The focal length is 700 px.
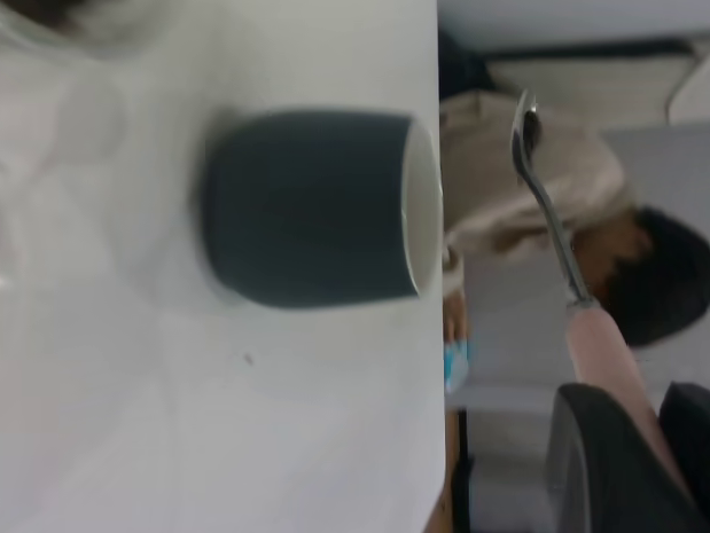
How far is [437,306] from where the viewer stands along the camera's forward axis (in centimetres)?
81.8

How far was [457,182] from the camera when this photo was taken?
46.92 inches

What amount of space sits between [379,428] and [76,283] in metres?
0.39

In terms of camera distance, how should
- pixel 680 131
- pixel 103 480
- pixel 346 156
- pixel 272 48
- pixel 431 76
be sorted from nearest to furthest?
pixel 103 480
pixel 346 156
pixel 272 48
pixel 431 76
pixel 680 131

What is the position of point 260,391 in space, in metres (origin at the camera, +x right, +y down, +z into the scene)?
(-0.049, 0.065, 0.363)

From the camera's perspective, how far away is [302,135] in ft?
0.97

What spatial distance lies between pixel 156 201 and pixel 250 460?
0.15 m

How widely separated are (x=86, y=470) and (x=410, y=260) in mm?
141

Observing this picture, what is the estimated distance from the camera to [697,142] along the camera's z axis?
1.39 meters

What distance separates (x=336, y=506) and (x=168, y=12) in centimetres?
33.8

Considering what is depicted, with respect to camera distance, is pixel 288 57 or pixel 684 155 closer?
pixel 288 57

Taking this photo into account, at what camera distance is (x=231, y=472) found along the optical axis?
13.22 inches

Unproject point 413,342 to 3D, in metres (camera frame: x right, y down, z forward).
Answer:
(0.058, 0.076, 0.699)

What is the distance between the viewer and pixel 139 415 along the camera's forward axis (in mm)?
270

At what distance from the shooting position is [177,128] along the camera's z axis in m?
0.29

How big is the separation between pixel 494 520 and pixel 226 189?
5.831 ft

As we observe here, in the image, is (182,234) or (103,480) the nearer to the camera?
(103,480)

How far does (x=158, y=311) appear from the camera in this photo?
27.9 cm

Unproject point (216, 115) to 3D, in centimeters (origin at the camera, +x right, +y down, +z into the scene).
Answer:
(-6.3, -6.8, 32.0)

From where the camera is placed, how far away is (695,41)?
1203 millimetres

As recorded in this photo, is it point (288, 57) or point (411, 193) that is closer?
point (411, 193)

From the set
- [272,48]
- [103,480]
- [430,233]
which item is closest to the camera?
[103,480]

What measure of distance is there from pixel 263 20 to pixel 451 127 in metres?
0.86
